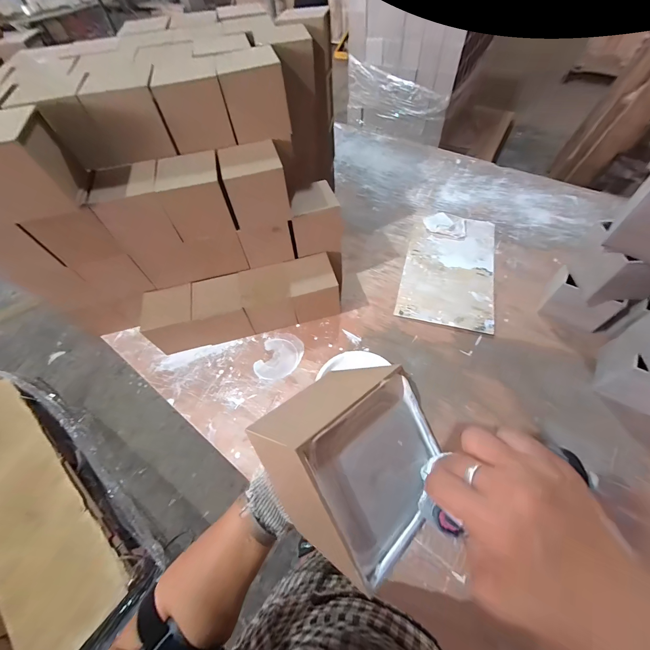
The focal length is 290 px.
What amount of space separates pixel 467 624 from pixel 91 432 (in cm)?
158.5

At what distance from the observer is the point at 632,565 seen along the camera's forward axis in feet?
0.465

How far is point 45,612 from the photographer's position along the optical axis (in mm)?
889

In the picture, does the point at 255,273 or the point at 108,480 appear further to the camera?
the point at 108,480

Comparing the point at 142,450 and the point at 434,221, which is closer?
the point at 434,221

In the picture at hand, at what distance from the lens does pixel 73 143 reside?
48.2cm

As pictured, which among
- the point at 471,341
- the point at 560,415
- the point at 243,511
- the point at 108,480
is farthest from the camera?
the point at 108,480

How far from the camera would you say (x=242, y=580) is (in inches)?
10.58

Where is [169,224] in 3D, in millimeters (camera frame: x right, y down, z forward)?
(-299, -193, 553)

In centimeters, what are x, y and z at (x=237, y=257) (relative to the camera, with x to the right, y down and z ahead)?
(-19.9, -15.3, 65.6)

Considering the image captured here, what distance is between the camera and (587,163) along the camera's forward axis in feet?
3.895

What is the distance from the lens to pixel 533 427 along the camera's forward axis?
0.554 metres

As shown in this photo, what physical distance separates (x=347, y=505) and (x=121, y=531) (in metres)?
1.414

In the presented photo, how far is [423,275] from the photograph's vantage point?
2.553ft

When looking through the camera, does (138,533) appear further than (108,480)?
No

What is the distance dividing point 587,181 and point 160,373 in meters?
1.721

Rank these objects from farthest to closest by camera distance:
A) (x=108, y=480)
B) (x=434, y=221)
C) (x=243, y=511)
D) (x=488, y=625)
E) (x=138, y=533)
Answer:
1. (x=108, y=480)
2. (x=138, y=533)
3. (x=434, y=221)
4. (x=488, y=625)
5. (x=243, y=511)

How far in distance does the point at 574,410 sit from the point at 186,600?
2.242 ft

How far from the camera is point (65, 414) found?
1366 mm

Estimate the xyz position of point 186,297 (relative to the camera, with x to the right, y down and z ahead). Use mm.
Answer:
(-309, -61, 644)

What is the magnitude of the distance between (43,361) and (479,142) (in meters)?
3.203

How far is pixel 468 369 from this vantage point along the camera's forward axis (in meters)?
0.634

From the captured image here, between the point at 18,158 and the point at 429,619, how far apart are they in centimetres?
88.0
